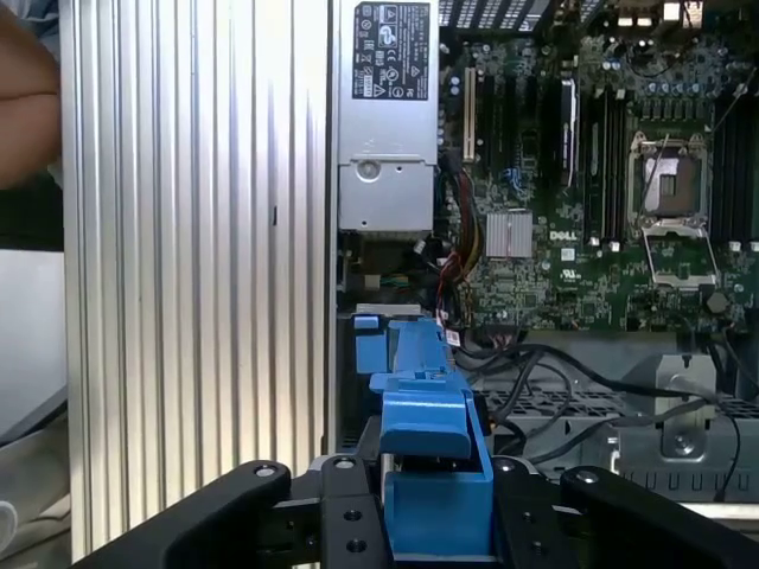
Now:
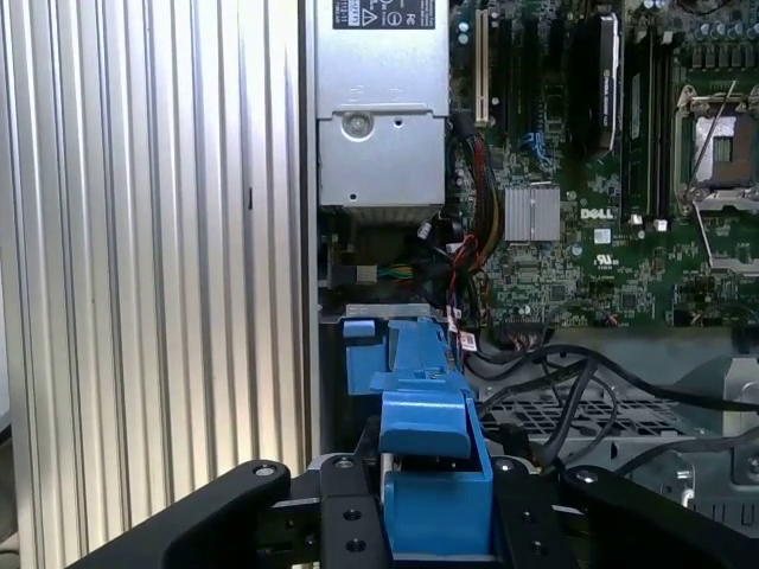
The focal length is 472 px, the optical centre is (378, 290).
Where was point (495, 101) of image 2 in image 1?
[480, 142]
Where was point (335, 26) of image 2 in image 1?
[353, 97]
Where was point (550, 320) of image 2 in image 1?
[523, 323]
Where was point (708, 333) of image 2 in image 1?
[656, 337]
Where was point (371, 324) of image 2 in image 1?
[376, 319]
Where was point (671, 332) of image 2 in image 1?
[625, 335]
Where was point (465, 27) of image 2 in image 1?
[456, 81]
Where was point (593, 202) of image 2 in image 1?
[560, 225]
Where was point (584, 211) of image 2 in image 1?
[552, 233]
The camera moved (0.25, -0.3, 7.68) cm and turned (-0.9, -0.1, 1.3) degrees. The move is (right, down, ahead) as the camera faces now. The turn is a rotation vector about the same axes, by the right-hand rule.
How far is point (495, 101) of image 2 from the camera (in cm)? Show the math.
In image 1: (480, 142)
Lens distortion: small
Corrected for the turn = (480, 142) rotated by (0.9, 0.1, -1.3) degrees = (478, 131)
Parallax in y = 131 - 101 = 30 px
Pixels from centre = 131 - 290 = -159 px
Depth = (focal length * move down - pixels from centre * move ahead) / parallax = (472 * (-0.3) - (-159) * 7.68) / 30 = (-141.6 - (-1221.12)) / 30 = 1079.52 / 30 = 36.0 cm
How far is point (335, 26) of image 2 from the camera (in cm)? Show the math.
In image 1: (353, 97)
Lens distortion: small
Corrected for the turn = (353, 97) rotated by (0.9, 0.1, -1.3) degrees = (349, 89)
Parallax in y = 89 - 26 = 63 px
Pixels from centre = 89 - 290 = -201 px
Depth = (focal length * move down - pixels from centre * move ahead) / parallax = (472 * (-0.3) - (-201) * 7.68) / 63 = (-141.6 - (-1543.68)) / 63 = 1402.08 / 63 = 22.3 cm
